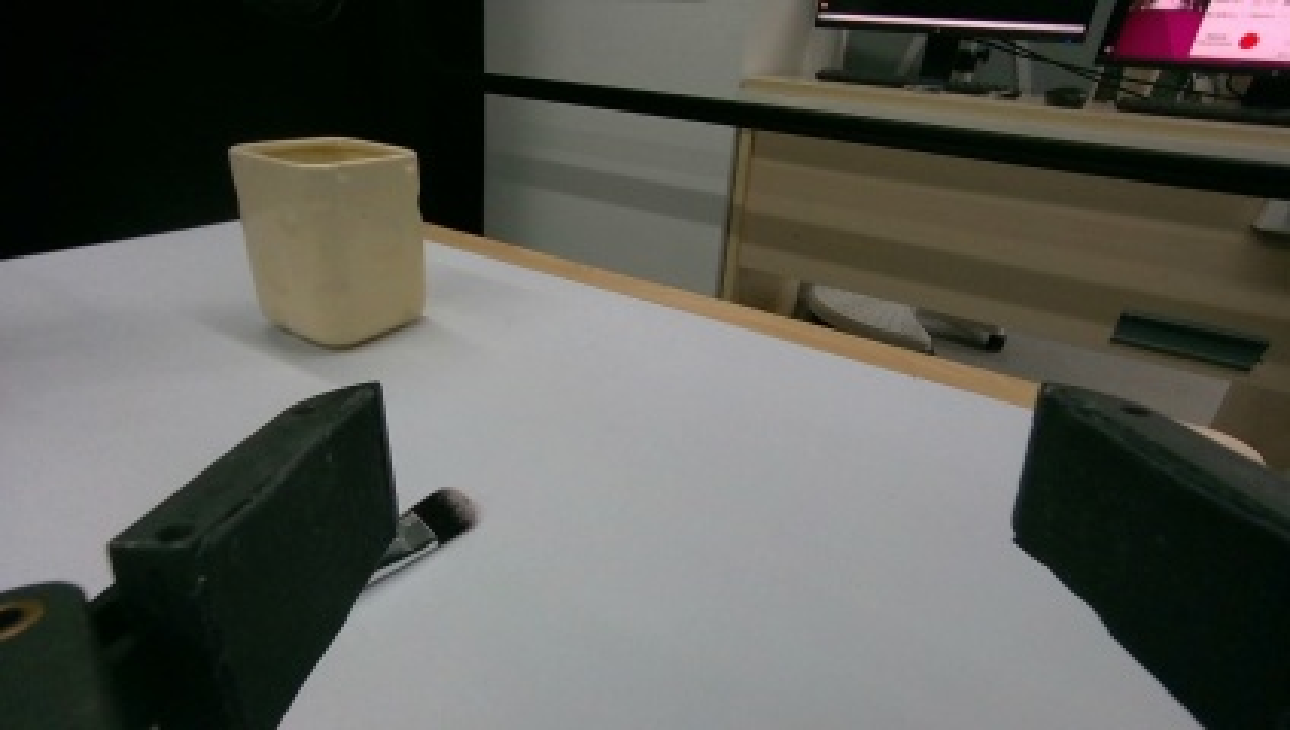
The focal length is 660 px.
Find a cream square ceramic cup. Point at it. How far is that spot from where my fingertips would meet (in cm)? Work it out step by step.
Where the fingertips would meet: at (695, 403), depth ≈ 11.2 cm
Cream square ceramic cup: at (324, 187), depth ≈ 34.9 cm
Forward = object depth − fingertip depth = 34.9 − 11.2 = 23.7 cm
Right of the fingertips ≈ -17.8 cm
Down from the fingertips ≈ -10.1 cm
Total distance = √(forward² + right² + down²) = √(23.7² + (-17.8)² + (-10.1)²) = 31.3 cm
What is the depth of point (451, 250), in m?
0.590
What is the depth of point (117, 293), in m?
0.446
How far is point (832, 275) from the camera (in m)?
1.516
